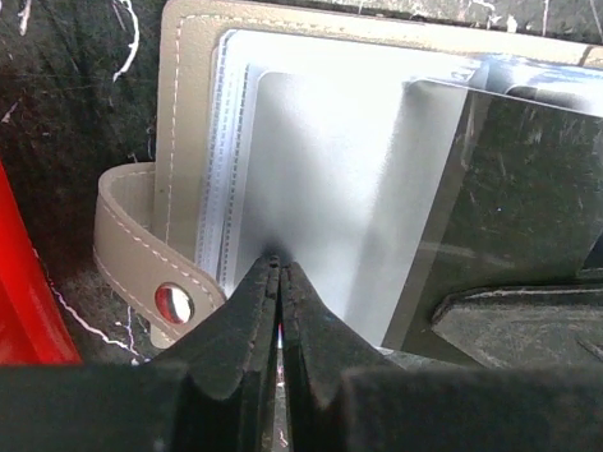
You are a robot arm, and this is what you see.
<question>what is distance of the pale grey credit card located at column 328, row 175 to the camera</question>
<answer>Approx. 14 centimeters</answer>
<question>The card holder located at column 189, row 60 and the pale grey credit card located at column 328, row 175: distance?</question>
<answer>Approx. 4 centimeters</answer>
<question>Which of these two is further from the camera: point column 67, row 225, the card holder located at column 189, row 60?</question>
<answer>Point column 67, row 225</answer>
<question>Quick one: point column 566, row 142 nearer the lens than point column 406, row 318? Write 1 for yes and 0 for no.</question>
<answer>1</answer>
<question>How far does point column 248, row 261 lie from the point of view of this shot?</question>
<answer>Approx. 15 centimeters</answer>
